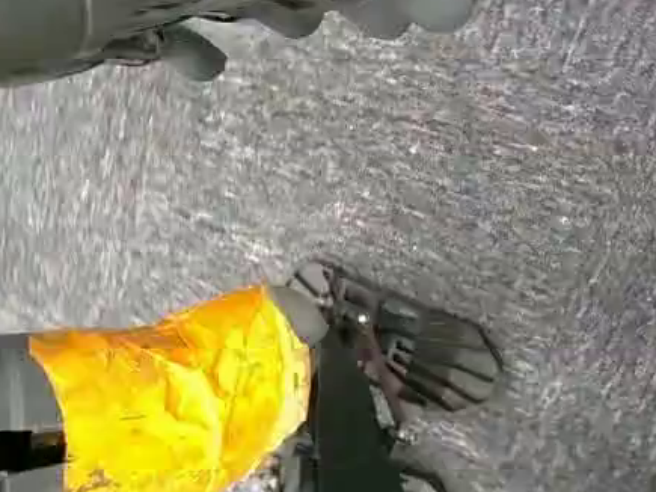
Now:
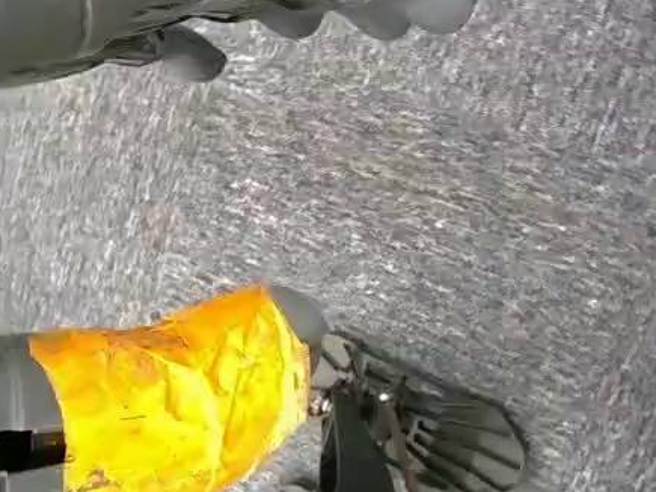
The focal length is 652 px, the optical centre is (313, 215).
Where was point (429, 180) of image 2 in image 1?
[402, 106]
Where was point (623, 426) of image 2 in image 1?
[592, 336]
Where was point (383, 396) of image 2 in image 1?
[362, 318]
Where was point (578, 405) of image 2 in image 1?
[549, 319]
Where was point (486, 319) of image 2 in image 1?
[460, 240]
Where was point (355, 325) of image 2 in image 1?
[333, 252]
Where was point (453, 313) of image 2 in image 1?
[428, 236]
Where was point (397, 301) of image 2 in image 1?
[374, 227]
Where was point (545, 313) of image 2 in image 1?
[517, 232]
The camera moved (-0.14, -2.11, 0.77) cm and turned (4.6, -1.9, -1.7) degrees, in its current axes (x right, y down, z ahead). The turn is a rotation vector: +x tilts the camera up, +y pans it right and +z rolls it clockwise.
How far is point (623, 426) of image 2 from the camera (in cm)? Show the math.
Same point in image 1: (592, 336)
Lens distortion: small
With the camera's turn undone = (592, 336) rotated by (-4.6, 1.9, 1.7) degrees = (619, 402)
Disparity in y = 402 - 426 = -24 px
Pixels from centre = 402 - 215 = 187 px
Depth = (focal length * move down - pixels from centre * move ahead) / disparity = (652 * (-2.11) - 187 * 0.77) / (-24) = (-1375.72 - 143.99) / (-24) = -1519.71 / (-24) = 63.3 cm
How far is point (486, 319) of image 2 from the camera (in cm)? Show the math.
Same point in image 1: (460, 240)
Lens distortion: small
With the camera's turn undone = (460, 240) rotated by (-4.6, 1.9, 1.7) degrees = (482, 298)
Disparity in y = 298 - 319 = -21 px
Pixels from centre = 298 - 215 = 83 px
Depth = (focal length * move down - pixels from centre * move ahead) / disparity = (652 * (-2.11) - 83 * 0.77) / (-21) = (-1375.72 - 63.91) / (-21) = -1439.63 / (-21) = 68.6 cm
